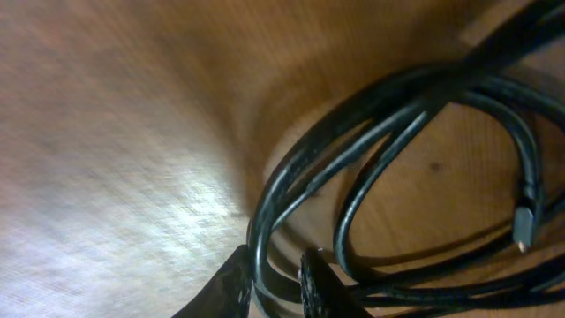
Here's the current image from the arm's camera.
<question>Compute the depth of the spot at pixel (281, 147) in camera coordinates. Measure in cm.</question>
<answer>Close to 9 cm.</answer>
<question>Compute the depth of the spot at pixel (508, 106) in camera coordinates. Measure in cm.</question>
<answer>Close to 9 cm.</answer>
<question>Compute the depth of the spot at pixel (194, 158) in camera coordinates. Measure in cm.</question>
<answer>Close to 9 cm.</answer>
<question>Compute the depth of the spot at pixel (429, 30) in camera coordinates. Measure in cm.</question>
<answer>Close to 8 cm.</answer>
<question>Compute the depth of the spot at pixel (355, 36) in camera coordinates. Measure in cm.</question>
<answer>Close to 8 cm.</answer>
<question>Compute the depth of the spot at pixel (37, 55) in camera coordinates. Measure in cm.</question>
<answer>Close to 6 cm.</answer>
